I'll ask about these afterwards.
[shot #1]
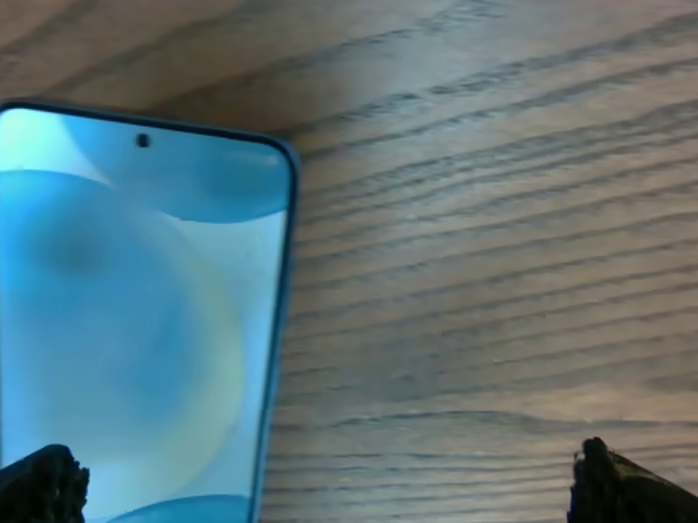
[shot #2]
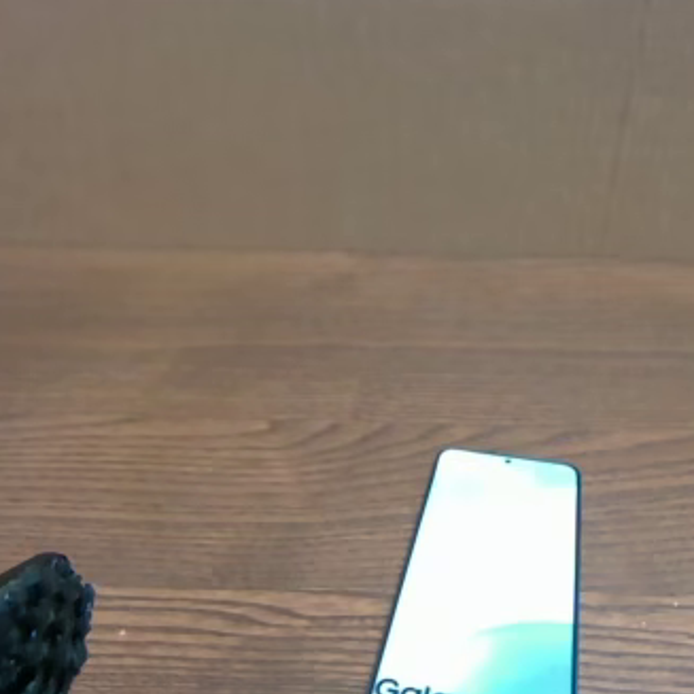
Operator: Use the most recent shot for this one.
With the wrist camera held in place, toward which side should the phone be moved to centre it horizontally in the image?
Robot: Left
